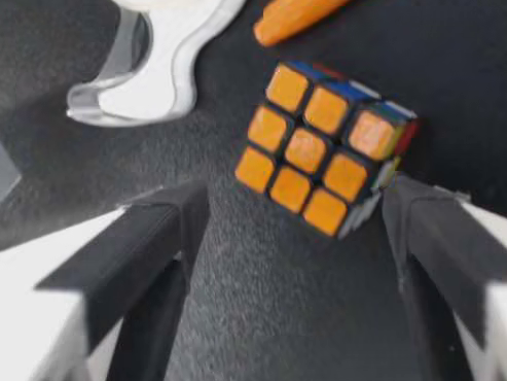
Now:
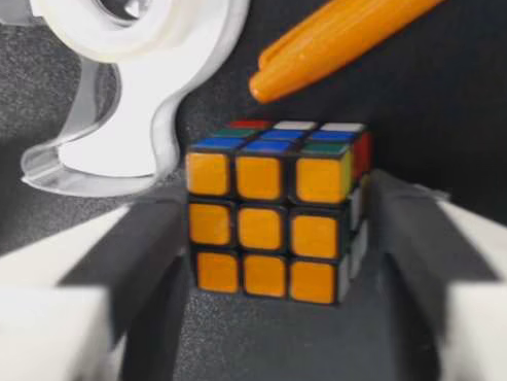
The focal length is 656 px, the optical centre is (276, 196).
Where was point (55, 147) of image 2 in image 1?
[96, 92]
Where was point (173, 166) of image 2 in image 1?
[190, 106]
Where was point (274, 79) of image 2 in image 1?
[275, 23]
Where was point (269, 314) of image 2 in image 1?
[266, 240]
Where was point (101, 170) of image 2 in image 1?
[132, 111]
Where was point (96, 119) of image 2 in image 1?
[131, 68]
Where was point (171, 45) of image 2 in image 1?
out of view
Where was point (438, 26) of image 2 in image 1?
out of view
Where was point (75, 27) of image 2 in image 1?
out of view
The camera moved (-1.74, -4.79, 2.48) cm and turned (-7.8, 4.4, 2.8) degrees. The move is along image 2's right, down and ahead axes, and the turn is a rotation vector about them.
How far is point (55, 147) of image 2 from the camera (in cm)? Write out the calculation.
Match in image 1: (96, 92)
Lens distortion: small
With the camera's turn undone = (96, 92) rotated by (7.8, -4.4, -2.8) degrees = (26, 5)
Parallax in y = 5 - 147 = -142 px
Pixels from centre = 5 - 196 = -191 px
Depth = (focal length * move down - pixels from centre * move ahead) / parallax = (656 * (-4.79) - (-191) * 2.48) / (-142) = (-3142.24 - (-473.68)) / (-142) = -2668.56 / (-142) = 18.8 cm
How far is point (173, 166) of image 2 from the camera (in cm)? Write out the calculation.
Match in image 1: (190, 106)
Lens distortion: small
With the camera's turn undone = (190, 106) rotated by (7.8, -4.4, -2.8) degrees = (128, 17)
Parallax in y = 17 - 166 = -149 px
Pixels from centre = 17 - 196 = -179 px
Depth = (focal length * move down - pixels from centre * move ahead) / parallax = (656 * (-4.79) - (-179) * 2.48) / (-149) = (-3142.24 - (-443.92)) / (-149) = -2698.32 / (-149) = 18.1 cm
